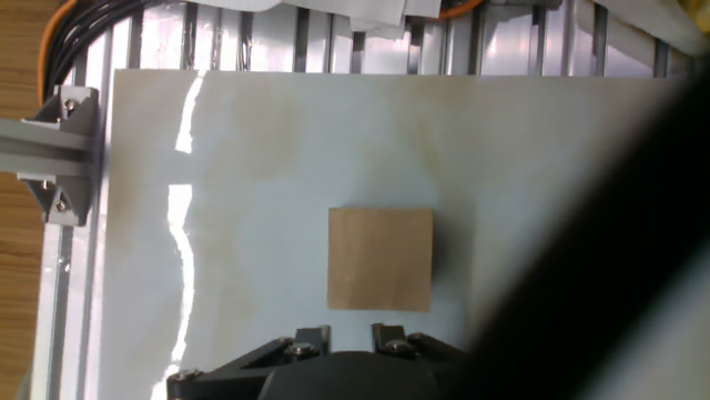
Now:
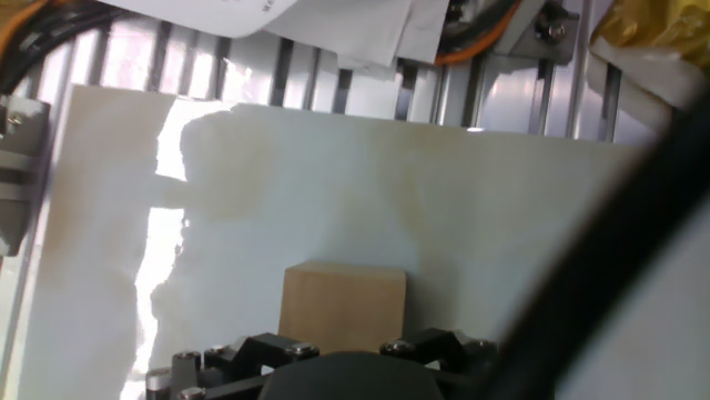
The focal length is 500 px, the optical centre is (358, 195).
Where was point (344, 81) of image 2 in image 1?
[358, 43]
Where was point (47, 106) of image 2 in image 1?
[95, 91]
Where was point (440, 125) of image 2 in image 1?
[449, 75]
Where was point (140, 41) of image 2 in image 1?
[170, 24]
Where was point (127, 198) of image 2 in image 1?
[176, 166]
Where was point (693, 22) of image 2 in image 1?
out of view
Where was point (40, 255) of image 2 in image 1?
[105, 223]
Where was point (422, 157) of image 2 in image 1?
[434, 105]
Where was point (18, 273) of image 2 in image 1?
[88, 241]
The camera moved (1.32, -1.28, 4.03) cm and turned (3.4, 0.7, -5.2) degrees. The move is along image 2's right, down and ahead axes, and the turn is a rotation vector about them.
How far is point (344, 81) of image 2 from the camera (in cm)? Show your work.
Same point in image 1: (358, 43)
Lens distortion: small
Without the rotation = (358, 43) rotated by (-3.4, -0.7, 5.2) degrees = (364, 75)
Shift in x = 364 - 344 = 20 px
Pixels from centre = 364 - 358 = 6 px
Depth = (focal length * move right - pixels from centre * move ahead) / shift = (500 * 1.32 - 6 * 4.03) / 20 = (660 - 24.18) / 20 = 635.82 / 20 = 31.8 cm
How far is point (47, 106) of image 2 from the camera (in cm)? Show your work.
Same point in image 1: (95, 91)
Lens distortion: small
Without the rotation = (95, 91) rotated by (-3.4, -0.7, 5.2) degrees = (99, 98)
Shift in x = 99 - 47 = 52 px
Pixels from centre = 99 - 358 = -259 px
Depth = (focal length * move right - pixels from centre * move ahead) / shift = (500 * 1.32 - (-259) * 4.03) / 52 = (660 - (-1043.77)) / 52 = 1703.77 / 52 = 32.8 cm
